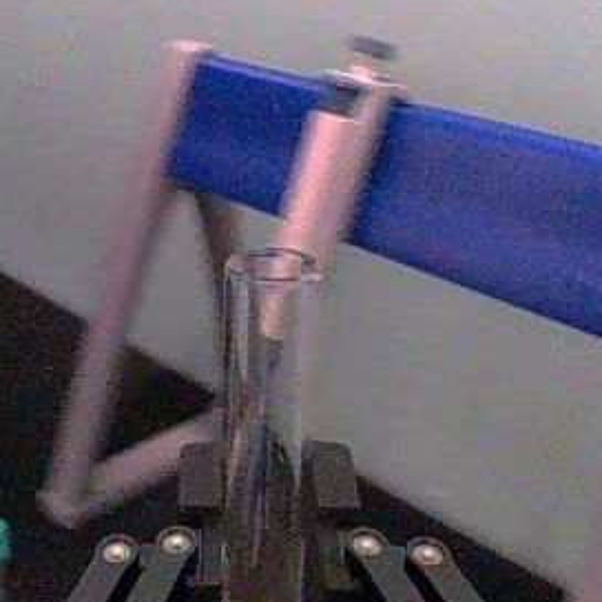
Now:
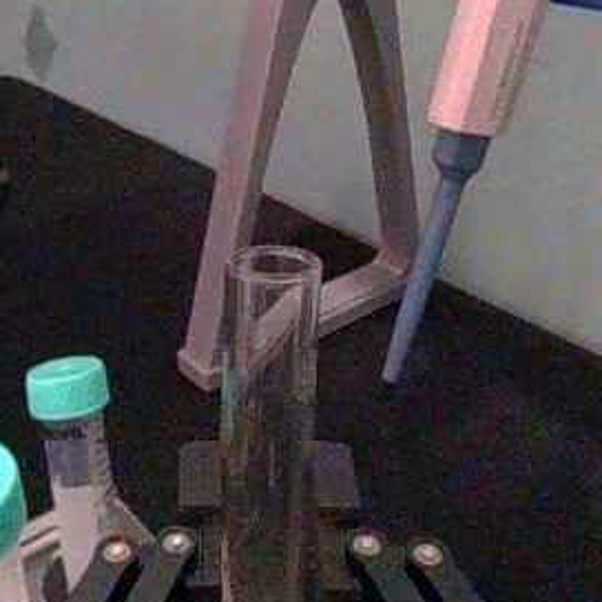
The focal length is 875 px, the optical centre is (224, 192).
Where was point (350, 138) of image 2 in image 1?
[198, 299]
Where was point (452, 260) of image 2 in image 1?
[279, 409]
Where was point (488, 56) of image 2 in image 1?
hidden
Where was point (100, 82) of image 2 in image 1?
out of view
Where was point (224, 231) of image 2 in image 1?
[89, 392]
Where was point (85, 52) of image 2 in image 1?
out of view
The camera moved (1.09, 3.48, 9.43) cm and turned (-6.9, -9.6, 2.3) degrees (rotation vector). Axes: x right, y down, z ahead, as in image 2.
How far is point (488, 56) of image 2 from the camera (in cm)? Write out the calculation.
Match in image 1: hidden, so can't triangulate
Estimated depth: about 27.3 cm
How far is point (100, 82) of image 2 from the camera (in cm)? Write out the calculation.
Match in image 1: out of view, so can't triangulate
Estimated depth: about 78.8 cm
